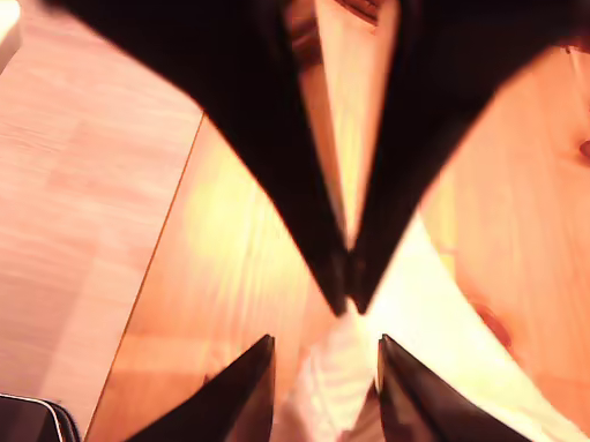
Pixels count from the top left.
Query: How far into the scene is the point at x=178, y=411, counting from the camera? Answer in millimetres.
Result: 92 millimetres.
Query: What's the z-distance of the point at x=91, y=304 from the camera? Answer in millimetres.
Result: 1083 millimetres.
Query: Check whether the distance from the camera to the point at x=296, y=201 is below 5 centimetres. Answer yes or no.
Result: No.
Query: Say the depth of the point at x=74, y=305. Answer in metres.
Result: 1.072 metres.
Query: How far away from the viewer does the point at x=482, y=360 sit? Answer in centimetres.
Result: 29.2 centimetres.
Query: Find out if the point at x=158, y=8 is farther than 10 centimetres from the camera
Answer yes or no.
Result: No.
